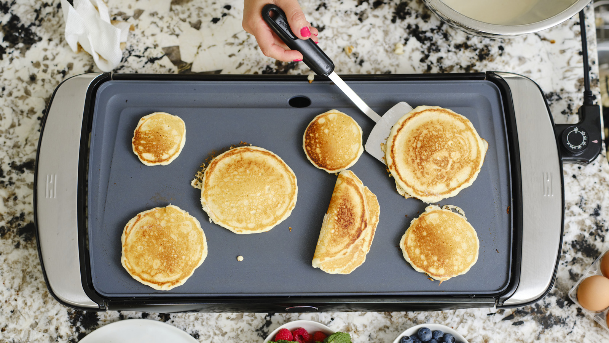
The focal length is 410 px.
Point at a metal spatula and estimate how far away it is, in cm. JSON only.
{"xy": [327, 71], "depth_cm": 51.8}
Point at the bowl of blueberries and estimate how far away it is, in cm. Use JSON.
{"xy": [430, 334], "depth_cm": 54.9}
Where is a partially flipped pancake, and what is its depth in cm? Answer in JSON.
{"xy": [347, 226], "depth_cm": 51.7}
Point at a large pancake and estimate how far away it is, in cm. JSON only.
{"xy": [434, 153], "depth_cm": 53.4}
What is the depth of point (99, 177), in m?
0.534
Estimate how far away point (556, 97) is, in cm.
61.5
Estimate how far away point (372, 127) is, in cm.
55.0
